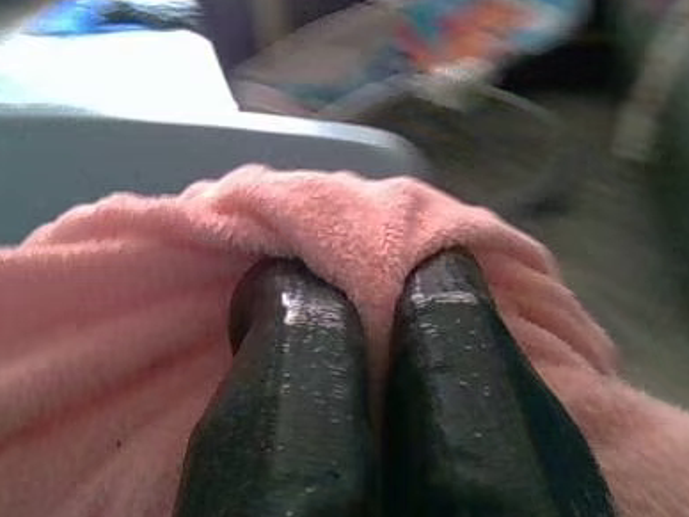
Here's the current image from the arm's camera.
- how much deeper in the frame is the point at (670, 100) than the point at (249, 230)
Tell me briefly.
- By about 0.942m.
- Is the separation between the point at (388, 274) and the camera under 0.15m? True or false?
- True.
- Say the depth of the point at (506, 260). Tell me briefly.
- Approximately 0.105m.
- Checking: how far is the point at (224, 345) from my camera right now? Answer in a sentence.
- It's 0.102m away.
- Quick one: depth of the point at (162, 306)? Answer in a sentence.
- I'd say 0.103m.
